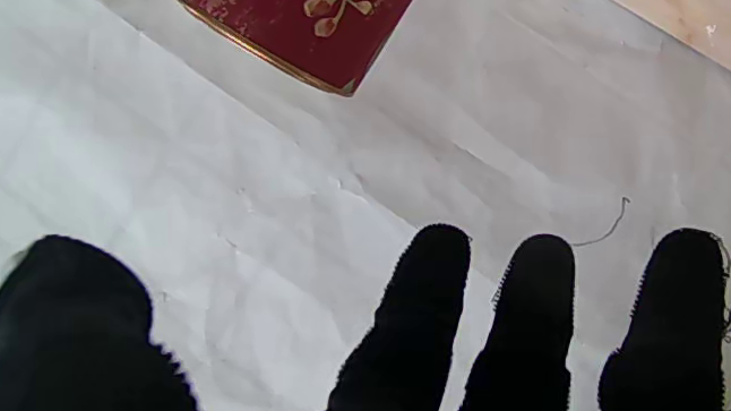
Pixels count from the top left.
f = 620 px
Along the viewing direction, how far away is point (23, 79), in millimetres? Looks like 577 millimetres.
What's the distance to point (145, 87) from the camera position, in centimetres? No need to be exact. 55 centimetres.
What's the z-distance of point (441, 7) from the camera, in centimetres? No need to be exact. Roughly 50 centimetres from the viewpoint.
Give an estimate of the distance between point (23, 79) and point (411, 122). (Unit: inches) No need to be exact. The distance is about 13 inches.
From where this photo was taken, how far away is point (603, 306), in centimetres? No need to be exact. The depth is 47 centimetres.
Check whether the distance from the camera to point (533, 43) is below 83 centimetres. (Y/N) Y
